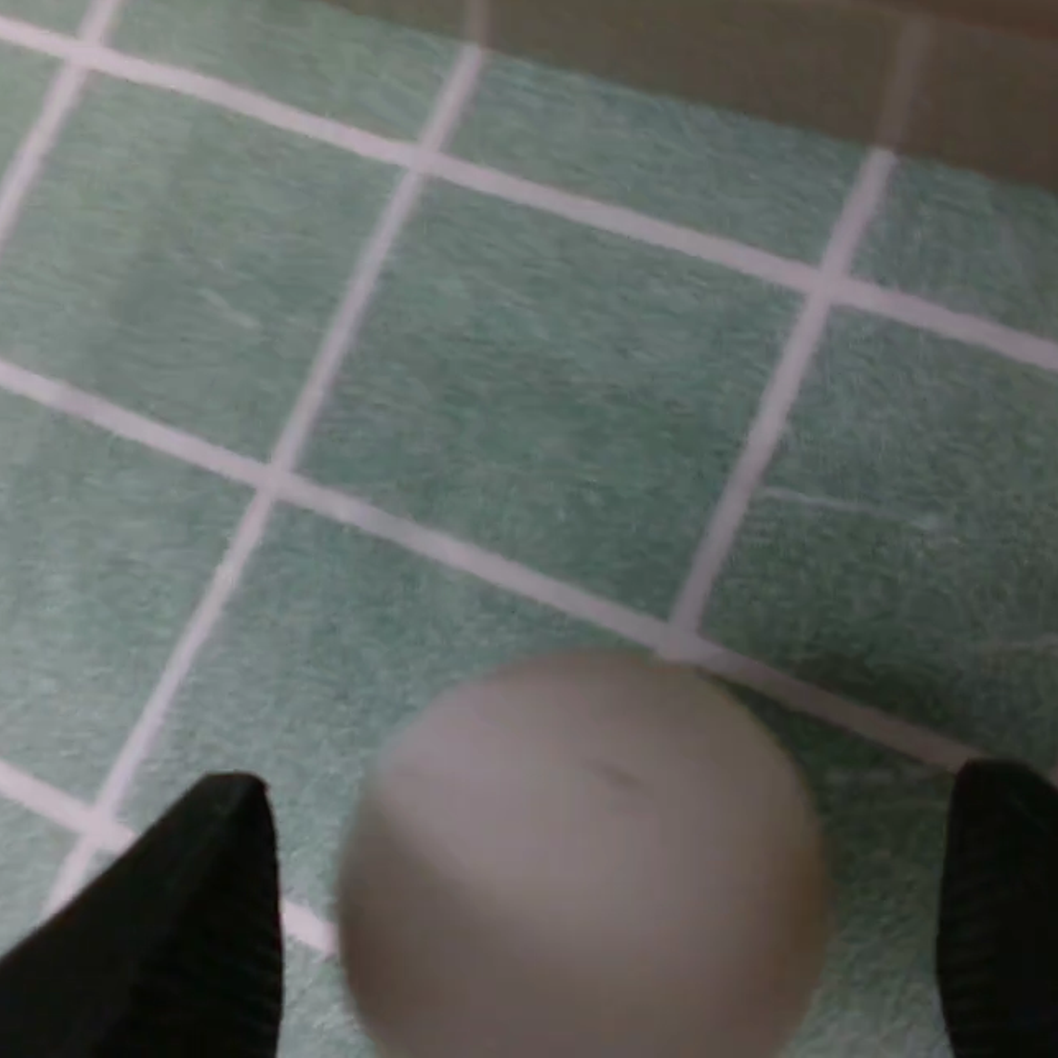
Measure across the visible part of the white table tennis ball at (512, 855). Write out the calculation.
True size ≈ 3.6 cm
Edges: (342, 855), (822, 855)
Size in pixels = 822 - 342 = 480 px
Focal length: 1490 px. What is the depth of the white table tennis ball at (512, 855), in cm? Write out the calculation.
Depth = focal length · true size / size in pixels = 1490 · 3.6 / 480 = 11.2 cm
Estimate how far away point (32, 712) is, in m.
0.165
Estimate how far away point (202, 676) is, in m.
0.162
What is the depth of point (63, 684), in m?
0.166
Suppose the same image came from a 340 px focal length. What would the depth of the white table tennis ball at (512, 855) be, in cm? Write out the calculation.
Depth = focal length · true size / size in pixels = 340 · 3.6 / 480 = 2.5 cm
